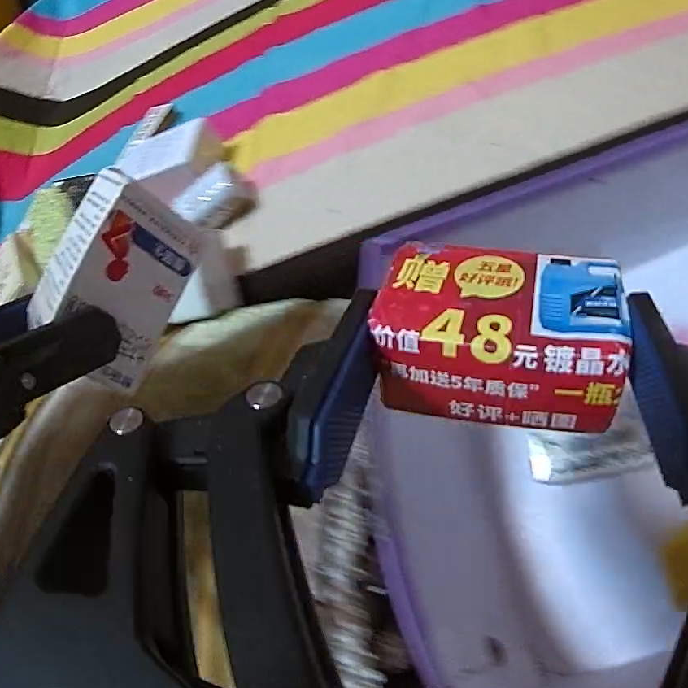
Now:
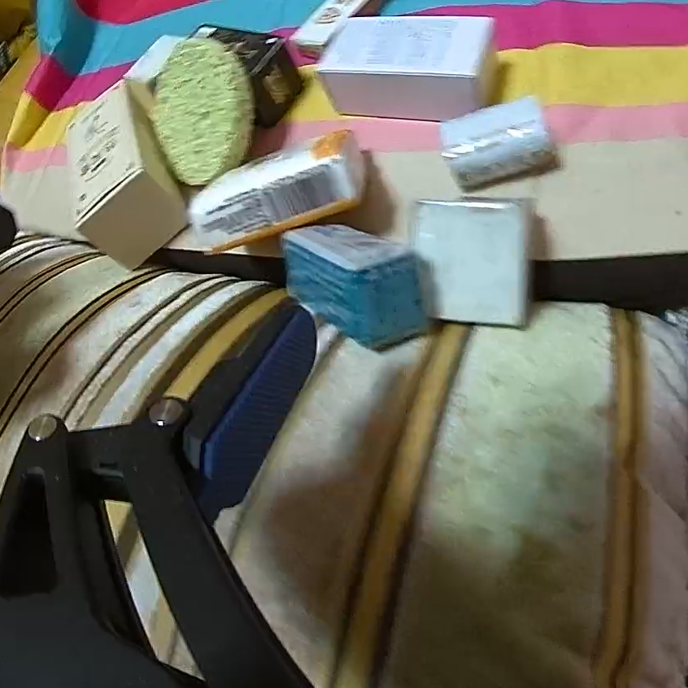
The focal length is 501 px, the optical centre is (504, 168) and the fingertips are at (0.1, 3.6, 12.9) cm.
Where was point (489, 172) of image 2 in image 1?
[208, 224]
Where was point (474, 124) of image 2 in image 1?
[188, 195]
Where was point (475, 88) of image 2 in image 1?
[192, 170]
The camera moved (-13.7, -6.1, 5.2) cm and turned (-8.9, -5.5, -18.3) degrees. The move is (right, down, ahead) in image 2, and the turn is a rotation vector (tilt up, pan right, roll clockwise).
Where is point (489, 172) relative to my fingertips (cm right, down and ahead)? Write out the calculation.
Match in image 1: (208, 224)
Lens distortion: too large to triangulate
Estimated depth ≈ 21.5 cm
Right of the camera = (x - centre x) × depth / focal length = (489 - 504) × 21.5 / 501 = -0.6 cm
Down from the camera = (y - centre y) × depth / focal length = (172 - 168) × 21.5 / 501 = 0.2 cm
From the fingertips = (right, down, depth) - fingertips = (-0.6, 0.2, 21.5) - (0.1, 3.6, 12.9) = (-0.7, -3.4, 8.6) cm
Would the fingertips close on that exact spot? no
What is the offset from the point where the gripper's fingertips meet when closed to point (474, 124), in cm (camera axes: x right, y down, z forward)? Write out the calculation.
Match in image 1: (188, 195)
Lens distortion: too large to triangulate
Estimated depth ≈ 21.1 cm
Right of the camera = (x - centre x) × depth / focal length = (474 - 504) × 21.1 / 501 = -1.3 cm
Down from the camera = (y - centre y) × depth / focal length = (124 - 168) × 21.1 / 501 = -1.9 cm
From the fingertips = (right, down, depth) - fingertips = (-1.3, -1.9, 21.1) - (0.1, 3.6, 12.9) = (-1.4, -5.5, 8.2) cm
Would the fingertips close on that exact spot? no
